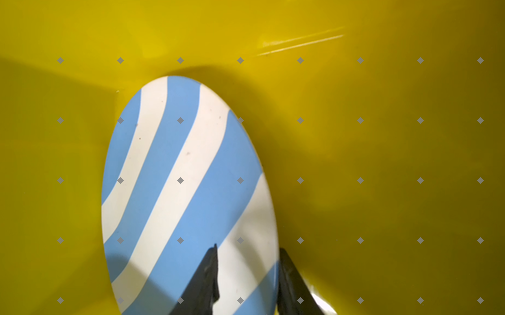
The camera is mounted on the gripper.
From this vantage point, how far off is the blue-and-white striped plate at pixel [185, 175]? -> 13.1 cm
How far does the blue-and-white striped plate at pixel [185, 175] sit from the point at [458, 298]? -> 14.4 cm
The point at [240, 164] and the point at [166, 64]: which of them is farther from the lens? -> the point at [166, 64]
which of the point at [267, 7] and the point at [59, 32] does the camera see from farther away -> the point at [59, 32]
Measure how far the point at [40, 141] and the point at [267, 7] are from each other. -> 20.6 cm
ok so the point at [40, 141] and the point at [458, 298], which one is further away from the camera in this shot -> the point at [40, 141]
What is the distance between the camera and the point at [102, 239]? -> 19.1 cm
